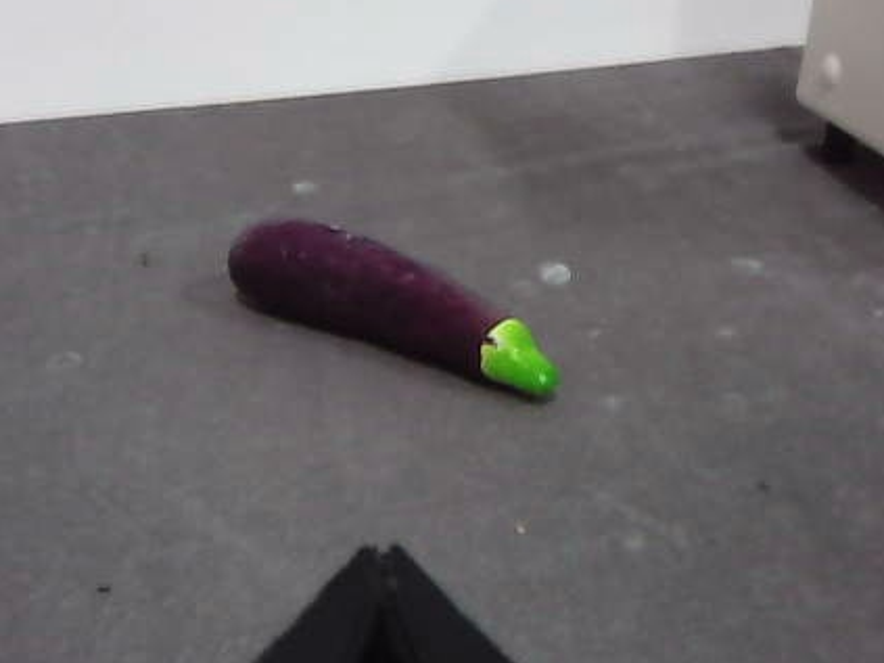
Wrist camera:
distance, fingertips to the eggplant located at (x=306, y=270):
11.6 inches.
